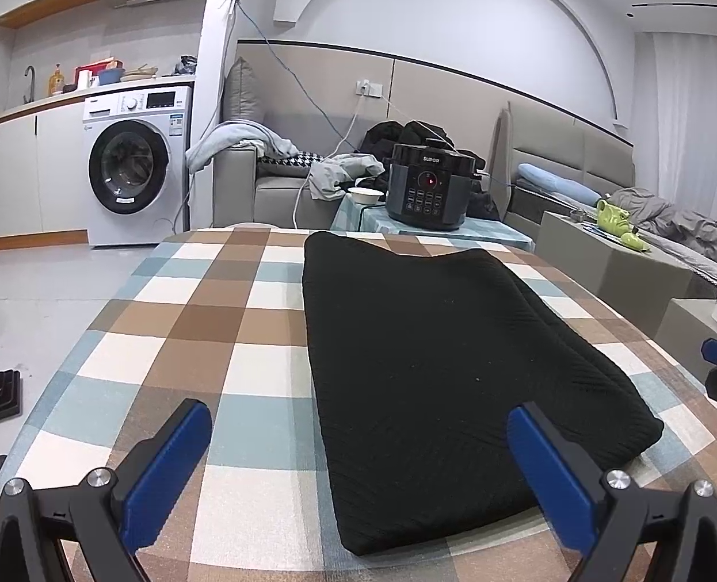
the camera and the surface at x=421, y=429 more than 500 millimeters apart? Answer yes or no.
No
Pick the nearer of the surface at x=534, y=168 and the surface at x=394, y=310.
The surface at x=394, y=310
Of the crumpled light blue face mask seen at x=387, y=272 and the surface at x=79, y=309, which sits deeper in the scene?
Not in the image
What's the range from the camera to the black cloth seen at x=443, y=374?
~277 millimeters
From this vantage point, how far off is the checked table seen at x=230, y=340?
~307 millimeters
